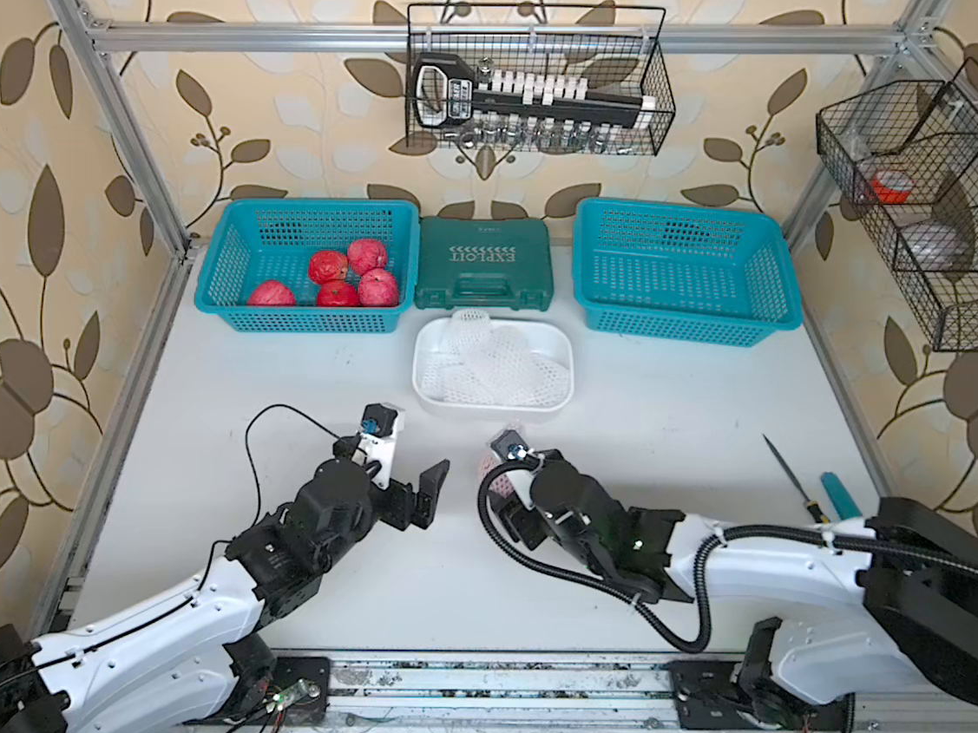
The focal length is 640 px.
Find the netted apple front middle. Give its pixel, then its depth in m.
(326, 266), 1.117 m
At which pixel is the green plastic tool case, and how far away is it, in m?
(462, 263), 1.134 m
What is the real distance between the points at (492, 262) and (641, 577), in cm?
63.3
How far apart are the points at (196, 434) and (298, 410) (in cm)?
36.9
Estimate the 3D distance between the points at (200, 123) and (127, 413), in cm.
49.7
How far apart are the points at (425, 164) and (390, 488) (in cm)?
61.4
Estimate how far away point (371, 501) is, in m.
0.711
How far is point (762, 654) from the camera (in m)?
0.657
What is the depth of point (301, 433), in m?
0.694
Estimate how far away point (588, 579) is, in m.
0.617
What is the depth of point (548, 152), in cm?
113.8
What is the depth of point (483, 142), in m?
0.921
